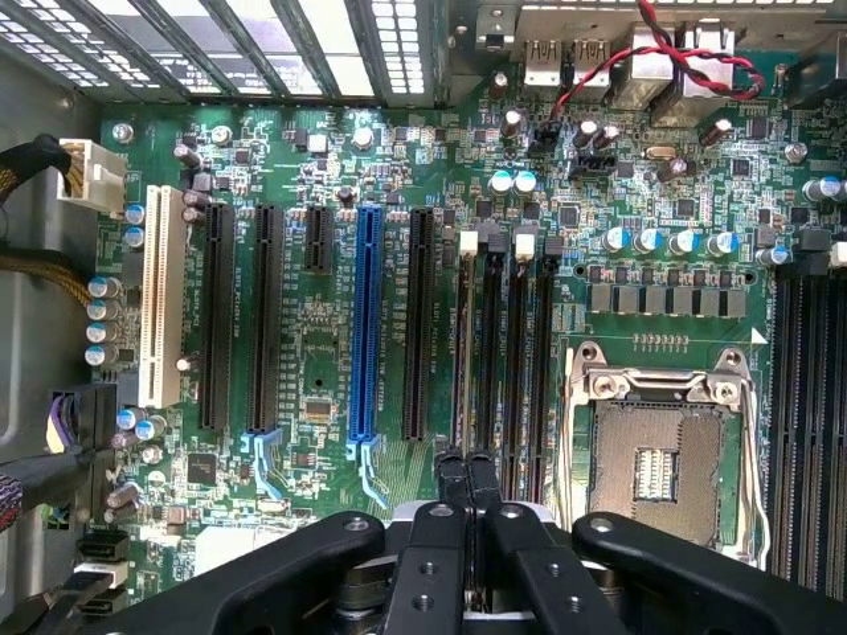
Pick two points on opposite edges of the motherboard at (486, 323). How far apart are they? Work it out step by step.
Physical size ≈ 27.0 cm
Edge pixels: (93, 346), (774, 307)
Size in the image = √((774 - 93)² + (346 - 307)²) = 682 px
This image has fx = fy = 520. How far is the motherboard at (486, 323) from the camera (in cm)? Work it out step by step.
Distance from the camera = focal length · physical size / size in the image = 520 · 27.0 / 682 = 20.6 cm
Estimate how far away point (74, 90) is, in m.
0.203
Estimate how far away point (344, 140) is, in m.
0.210
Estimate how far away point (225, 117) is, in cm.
21.2
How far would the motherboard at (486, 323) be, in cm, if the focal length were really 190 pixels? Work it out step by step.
Distance from the camera = focal length · physical size / size in the image = 190 · 27.0 / 682 = 7.5 cm
